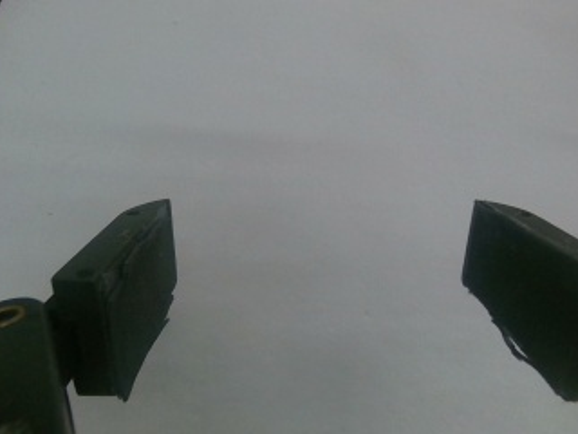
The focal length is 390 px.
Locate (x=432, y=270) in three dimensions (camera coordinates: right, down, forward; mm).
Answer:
(56, 21, 154)

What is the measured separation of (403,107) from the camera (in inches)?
7.87

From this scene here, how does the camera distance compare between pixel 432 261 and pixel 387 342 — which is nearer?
pixel 387 342

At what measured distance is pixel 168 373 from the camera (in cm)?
11.6

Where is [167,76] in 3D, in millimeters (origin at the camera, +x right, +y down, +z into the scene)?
(-56, -65, 179)

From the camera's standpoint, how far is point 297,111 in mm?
184

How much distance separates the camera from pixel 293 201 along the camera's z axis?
157mm

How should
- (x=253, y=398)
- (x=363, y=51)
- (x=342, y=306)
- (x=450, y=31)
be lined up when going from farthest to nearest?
(x=450, y=31) > (x=363, y=51) > (x=342, y=306) > (x=253, y=398)

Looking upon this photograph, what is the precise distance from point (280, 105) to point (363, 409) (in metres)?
0.13

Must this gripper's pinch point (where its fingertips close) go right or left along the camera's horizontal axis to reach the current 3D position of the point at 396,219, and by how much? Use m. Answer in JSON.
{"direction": "right", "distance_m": 0.037}

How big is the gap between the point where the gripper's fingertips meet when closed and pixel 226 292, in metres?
0.04

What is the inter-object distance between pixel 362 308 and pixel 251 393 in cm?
4.8

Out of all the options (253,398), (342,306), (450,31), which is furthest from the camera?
(450,31)

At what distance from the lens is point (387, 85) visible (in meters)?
0.21

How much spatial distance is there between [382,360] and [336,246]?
43 mm

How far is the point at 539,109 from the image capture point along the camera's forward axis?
0.22m

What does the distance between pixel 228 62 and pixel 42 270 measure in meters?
0.12

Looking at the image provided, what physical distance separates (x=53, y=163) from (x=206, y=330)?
0.09 meters

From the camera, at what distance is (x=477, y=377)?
0.445ft

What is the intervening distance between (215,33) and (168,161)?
0.282 ft

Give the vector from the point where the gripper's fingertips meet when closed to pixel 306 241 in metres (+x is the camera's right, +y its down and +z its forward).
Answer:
(-0.001, 0.007, 0.037)

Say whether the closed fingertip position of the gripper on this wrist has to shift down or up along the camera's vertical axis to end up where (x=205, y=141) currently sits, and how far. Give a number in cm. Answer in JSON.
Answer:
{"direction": "up", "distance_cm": 3.4}

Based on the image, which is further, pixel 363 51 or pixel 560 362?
pixel 363 51

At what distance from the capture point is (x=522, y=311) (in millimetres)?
81

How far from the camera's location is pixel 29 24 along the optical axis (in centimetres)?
18.0

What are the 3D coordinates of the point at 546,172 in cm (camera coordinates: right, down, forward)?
(12.8, -2.2, 19.7)

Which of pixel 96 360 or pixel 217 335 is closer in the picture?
pixel 96 360
